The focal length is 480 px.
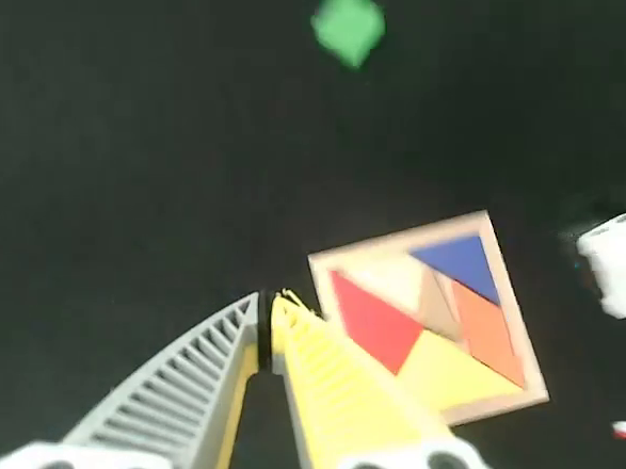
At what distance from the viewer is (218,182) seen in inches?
12.84

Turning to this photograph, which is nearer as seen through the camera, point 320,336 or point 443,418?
point 320,336

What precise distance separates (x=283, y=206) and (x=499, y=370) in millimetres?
176

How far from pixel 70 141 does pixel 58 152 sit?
0.012 m

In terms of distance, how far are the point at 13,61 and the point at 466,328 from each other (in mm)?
359

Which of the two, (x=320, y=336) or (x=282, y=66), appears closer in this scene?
(x=320, y=336)

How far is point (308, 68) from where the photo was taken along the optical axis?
0.338 m

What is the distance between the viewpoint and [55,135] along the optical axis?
32.5 cm

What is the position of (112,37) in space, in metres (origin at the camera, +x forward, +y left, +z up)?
(0.336, 0.141, 0.138)

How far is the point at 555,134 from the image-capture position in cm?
33.9

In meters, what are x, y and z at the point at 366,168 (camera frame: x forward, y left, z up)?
(0.331, -0.036, 0.045)

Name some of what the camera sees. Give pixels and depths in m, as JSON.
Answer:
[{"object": "tray", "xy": [499, 402], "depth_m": 0.317}]

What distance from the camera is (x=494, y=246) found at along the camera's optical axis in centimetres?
32.8

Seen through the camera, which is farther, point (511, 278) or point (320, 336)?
point (511, 278)

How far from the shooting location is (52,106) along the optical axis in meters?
0.328

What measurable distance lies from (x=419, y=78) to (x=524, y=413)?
0.231 m

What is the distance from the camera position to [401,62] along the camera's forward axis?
1.117ft

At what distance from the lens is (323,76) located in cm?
33.8
